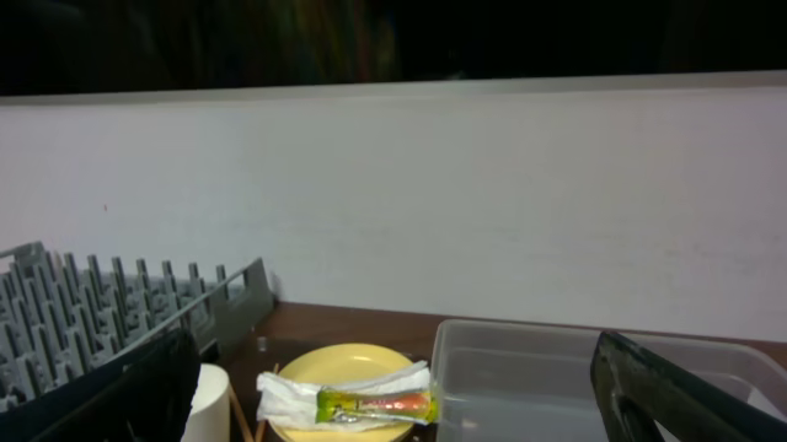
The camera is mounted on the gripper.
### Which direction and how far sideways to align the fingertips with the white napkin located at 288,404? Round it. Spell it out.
eleven centimetres to the left

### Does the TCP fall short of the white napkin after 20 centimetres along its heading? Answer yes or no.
yes

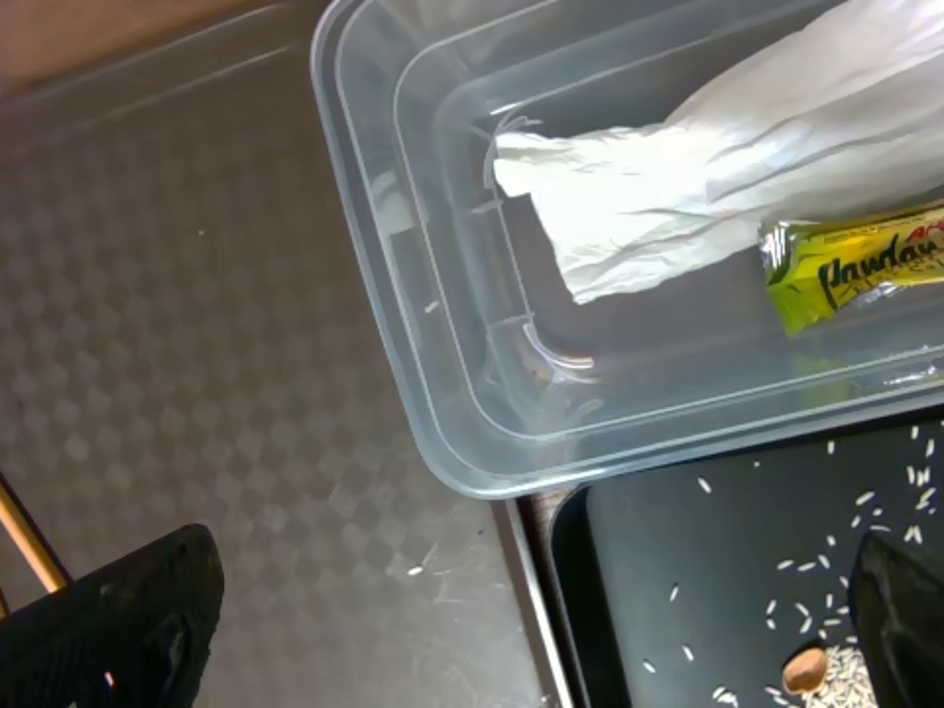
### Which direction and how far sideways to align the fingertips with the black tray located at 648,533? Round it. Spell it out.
five centimetres to the right

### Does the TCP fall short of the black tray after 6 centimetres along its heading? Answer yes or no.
yes

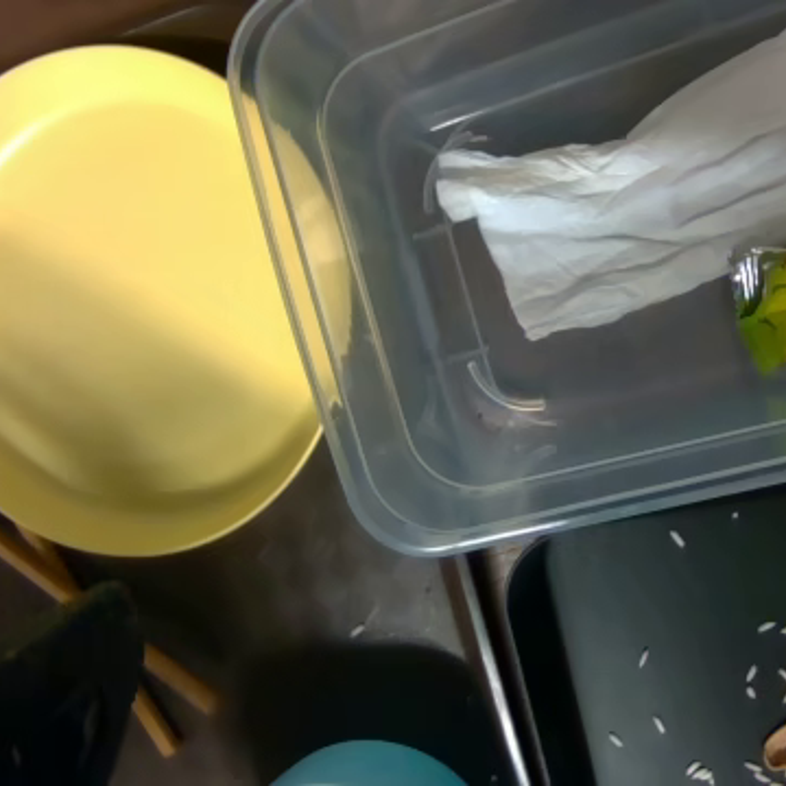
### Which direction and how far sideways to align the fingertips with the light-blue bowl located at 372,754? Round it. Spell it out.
four centimetres to the left

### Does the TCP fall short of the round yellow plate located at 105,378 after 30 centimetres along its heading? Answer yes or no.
no

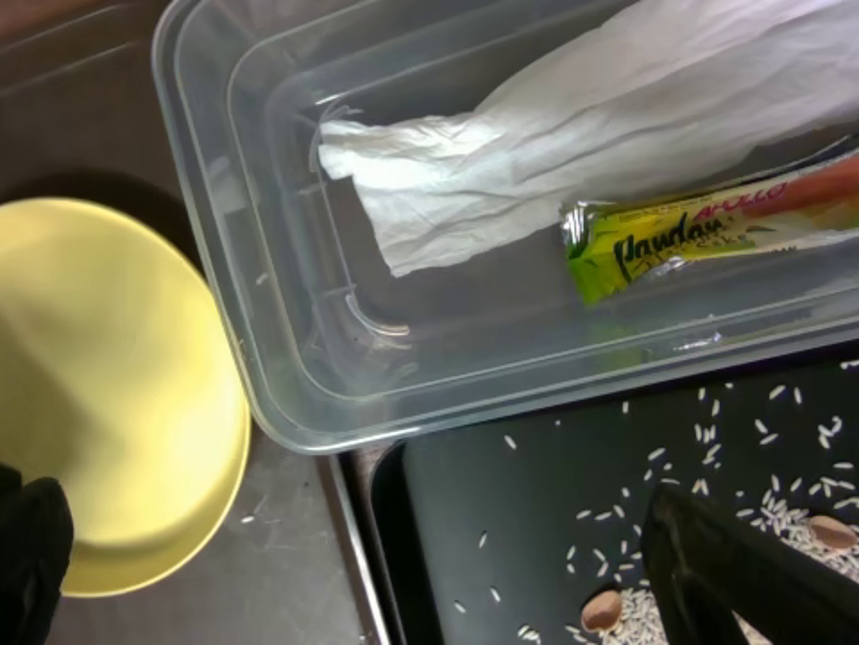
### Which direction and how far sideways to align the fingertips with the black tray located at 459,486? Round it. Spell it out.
five centimetres to the right

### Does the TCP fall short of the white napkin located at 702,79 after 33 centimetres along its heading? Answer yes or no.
no

